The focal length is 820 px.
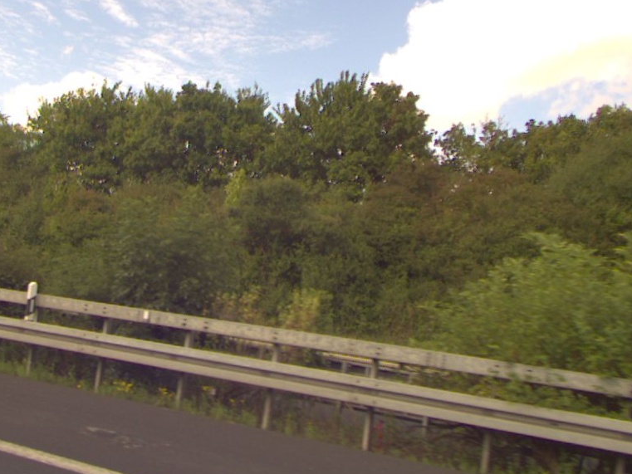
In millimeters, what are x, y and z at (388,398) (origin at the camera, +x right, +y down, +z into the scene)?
(804, 1800, 9628)

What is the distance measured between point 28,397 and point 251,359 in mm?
4116

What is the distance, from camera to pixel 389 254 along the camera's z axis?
110 ft

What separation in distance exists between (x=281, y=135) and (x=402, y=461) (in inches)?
1359

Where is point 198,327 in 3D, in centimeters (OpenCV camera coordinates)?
(-156, 116, 1079)

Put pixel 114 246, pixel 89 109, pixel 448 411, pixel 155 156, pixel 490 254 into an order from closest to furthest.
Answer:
pixel 448 411 < pixel 114 246 < pixel 490 254 < pixel 155 156 < pixel 89 109

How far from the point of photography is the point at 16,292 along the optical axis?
39.2ft

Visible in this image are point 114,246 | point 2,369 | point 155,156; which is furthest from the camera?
point 155,156

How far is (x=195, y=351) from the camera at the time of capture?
1259cm

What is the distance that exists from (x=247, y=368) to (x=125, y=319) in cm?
207

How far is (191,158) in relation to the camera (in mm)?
42394

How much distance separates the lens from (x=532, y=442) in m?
10.1

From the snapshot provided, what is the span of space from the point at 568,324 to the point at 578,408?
941mm

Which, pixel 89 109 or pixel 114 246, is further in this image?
pixel 89 109

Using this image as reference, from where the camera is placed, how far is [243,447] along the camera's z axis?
8.17m

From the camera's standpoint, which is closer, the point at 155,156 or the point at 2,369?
the point at 2,369

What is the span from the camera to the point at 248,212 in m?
33.0

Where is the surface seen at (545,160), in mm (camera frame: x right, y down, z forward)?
(10220, -3275, 40116)

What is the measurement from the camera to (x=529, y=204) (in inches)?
1376

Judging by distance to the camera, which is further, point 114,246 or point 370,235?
point 370,235

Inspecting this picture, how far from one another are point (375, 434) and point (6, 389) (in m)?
4.57

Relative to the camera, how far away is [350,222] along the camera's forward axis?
114 feet

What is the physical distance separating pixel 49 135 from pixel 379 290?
933 inches
